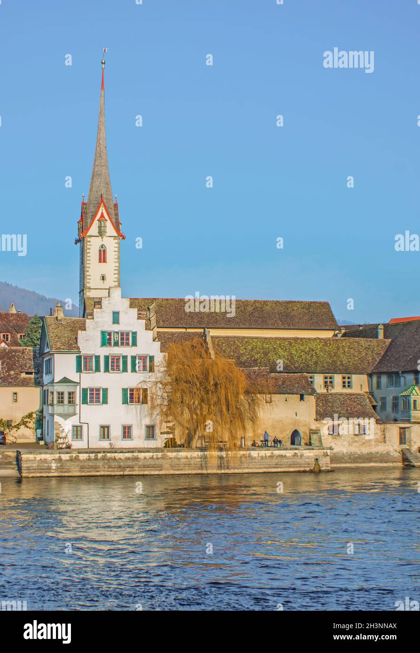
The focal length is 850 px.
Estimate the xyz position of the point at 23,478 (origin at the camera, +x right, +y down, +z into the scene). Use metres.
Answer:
(-12.79, 10.38, 58.34)

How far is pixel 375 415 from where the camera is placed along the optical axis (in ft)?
233

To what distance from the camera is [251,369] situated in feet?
232

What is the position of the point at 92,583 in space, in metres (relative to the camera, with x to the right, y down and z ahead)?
(-4.11, 9.01, 29.89)

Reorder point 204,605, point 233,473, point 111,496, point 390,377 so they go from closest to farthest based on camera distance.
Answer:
point 204,605 → point 111,496 → point 233,473 → point 390,377

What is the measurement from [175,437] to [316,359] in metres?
19.8

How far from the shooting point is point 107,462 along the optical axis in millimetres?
60125

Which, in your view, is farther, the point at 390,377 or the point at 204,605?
the point at 390,377

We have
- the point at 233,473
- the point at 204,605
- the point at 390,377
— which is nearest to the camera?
the point at 204,605

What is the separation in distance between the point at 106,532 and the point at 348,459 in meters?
33.8

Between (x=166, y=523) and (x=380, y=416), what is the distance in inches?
1618

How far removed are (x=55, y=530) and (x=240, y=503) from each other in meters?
11.6

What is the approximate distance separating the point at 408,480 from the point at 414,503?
11677 mm

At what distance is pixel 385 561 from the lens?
111 ft

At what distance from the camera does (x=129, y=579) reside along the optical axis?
30500mm

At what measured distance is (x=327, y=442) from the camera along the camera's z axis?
68188mm

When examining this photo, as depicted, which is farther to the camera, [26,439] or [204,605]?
[26,439]

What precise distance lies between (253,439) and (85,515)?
88.1 ft

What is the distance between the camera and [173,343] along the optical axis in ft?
226

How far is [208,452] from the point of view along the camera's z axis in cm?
6194

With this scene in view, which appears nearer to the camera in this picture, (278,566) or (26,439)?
(278,566)

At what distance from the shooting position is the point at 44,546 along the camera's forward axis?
35812 millimetres

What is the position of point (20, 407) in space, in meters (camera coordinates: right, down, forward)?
(-15.87, 6.75, 71.31)
